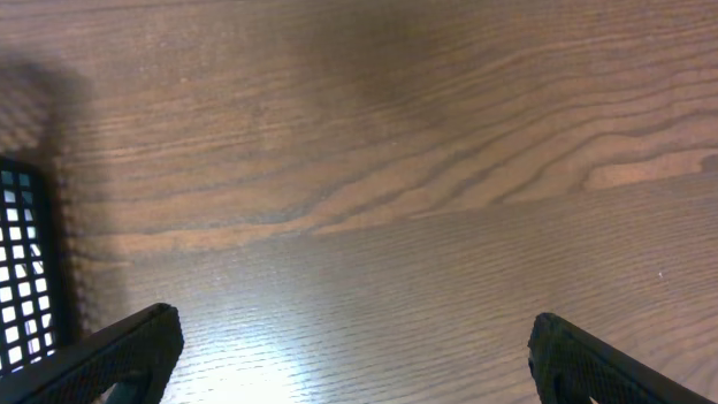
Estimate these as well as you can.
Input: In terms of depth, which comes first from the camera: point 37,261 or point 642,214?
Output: point 37,261
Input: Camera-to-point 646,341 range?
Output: 30.2 centimetres
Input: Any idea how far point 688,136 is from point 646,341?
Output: 17.2 centimetres
